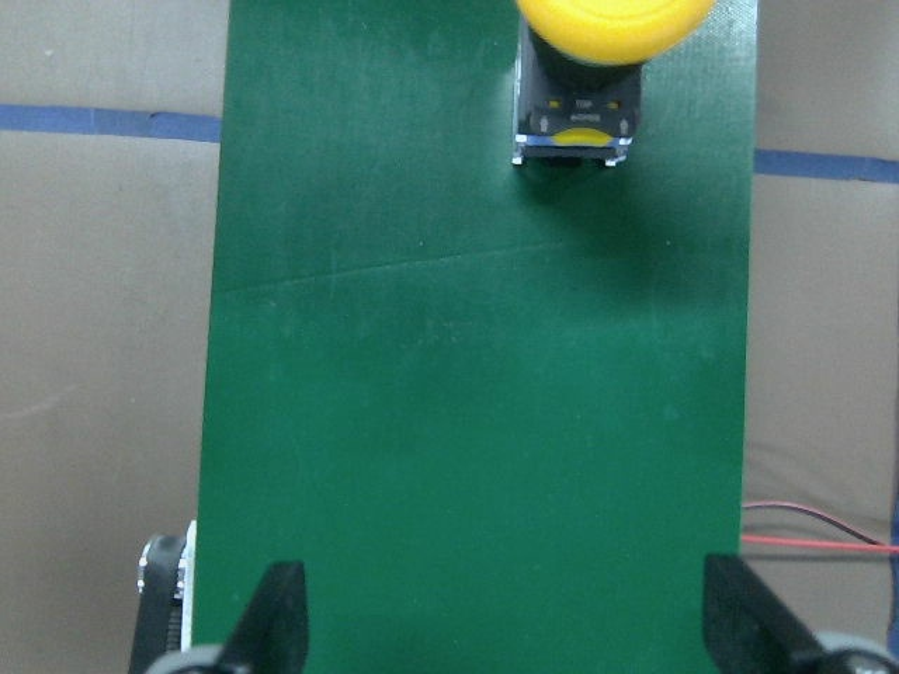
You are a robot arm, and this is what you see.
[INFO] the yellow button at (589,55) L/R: right
